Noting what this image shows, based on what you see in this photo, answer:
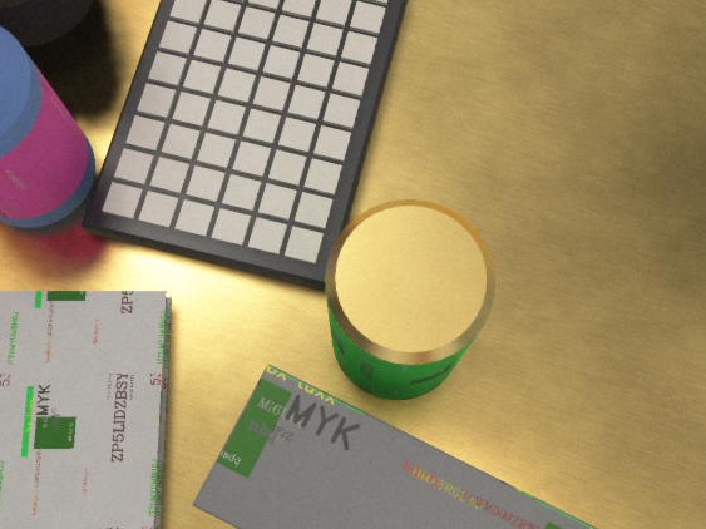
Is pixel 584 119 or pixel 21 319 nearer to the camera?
pixel 21 319

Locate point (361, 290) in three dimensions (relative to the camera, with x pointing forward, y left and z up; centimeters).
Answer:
(34.4, -0.3, -1.0)

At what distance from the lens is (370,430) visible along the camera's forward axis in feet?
1.19

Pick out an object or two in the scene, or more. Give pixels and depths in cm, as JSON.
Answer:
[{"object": "can", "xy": [406, 296], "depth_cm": 34.4}, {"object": "box", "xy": [381, 495], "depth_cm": 35.5}]

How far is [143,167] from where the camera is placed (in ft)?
1.54

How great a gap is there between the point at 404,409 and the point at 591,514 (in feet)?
0.34

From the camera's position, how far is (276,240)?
0.46m

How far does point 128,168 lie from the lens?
469 millimetres

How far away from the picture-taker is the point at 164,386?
456mm

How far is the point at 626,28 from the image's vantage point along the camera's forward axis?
1.674ft

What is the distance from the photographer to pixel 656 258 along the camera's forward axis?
474mm

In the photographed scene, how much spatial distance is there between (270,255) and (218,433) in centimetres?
9.2

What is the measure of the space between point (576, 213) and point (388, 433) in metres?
0.18

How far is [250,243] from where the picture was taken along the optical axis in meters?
0.46

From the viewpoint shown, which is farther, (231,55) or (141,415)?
(231,55)

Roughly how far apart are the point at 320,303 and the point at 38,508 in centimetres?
16.5

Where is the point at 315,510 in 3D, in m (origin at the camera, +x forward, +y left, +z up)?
(0.354, 0.015, -0.096)
